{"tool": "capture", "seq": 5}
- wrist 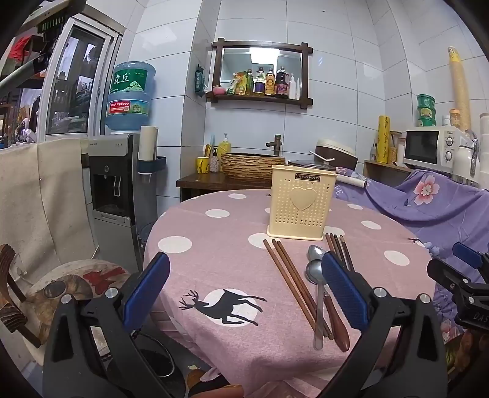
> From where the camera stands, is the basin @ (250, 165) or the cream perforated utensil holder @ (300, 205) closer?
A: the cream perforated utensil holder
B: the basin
A: the cream perforated utensil holder
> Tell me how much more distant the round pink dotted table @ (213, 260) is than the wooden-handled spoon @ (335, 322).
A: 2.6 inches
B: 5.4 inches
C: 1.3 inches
B: 5.4 inches
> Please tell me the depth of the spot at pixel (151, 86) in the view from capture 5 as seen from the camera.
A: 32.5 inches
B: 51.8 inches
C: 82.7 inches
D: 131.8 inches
A: 32.5 inches
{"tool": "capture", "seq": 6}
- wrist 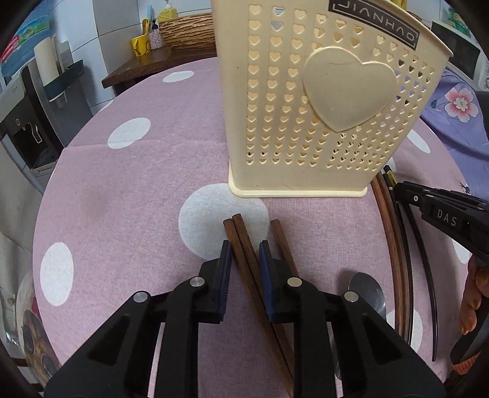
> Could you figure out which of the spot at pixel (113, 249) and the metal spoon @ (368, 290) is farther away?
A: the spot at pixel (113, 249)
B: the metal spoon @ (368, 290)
A: the spot at pixel (113, 249)
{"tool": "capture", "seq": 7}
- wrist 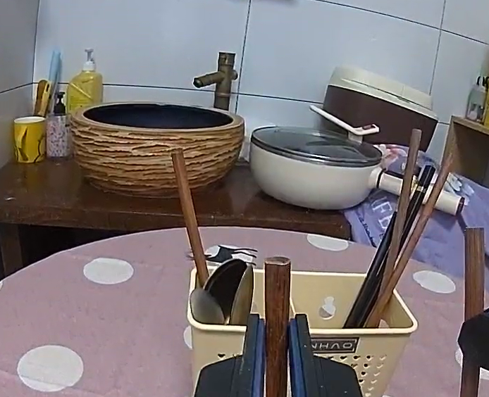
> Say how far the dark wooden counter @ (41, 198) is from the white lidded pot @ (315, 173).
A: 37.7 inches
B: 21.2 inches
B: 21.2 inches
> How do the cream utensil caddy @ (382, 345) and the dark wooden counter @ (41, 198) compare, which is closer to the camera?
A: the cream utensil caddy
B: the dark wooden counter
A: the cream utensil caddy
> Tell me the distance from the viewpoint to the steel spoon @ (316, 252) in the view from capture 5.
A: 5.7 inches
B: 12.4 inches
B: 12.4 inches
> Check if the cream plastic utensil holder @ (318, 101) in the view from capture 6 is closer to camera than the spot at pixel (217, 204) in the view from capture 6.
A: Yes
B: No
A: Yes
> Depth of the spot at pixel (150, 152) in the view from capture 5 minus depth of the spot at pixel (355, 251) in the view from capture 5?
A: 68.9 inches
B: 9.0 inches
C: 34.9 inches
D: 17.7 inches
D: 17.7 inches
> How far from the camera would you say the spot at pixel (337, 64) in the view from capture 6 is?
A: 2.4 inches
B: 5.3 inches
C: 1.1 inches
A: 2.4 inches
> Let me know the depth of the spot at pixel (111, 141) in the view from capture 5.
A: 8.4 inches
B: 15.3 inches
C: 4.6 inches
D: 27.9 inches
D: 27.9 inches
